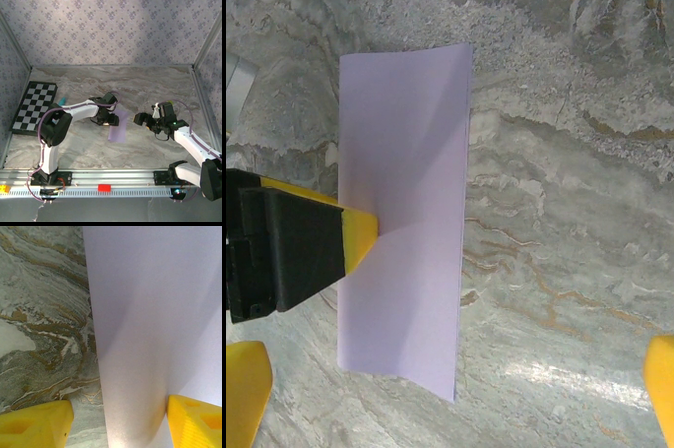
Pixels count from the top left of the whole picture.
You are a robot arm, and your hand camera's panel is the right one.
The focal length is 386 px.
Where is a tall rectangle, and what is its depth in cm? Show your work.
Pixel: (403, 222)
Opposite edges: (393, 375), (406, 52)
Size in pixels = sqrt((406 - 393)**2 + (375 - 52)**2) = 323 px
Physical size ~ 20.4 cm
Distance from the camera = focal length * physical size / size in pixels = 386 * 20.4 / 323 = 24.4 cm
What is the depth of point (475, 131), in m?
0.198
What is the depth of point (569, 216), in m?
0.168
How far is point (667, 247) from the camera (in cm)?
14.4
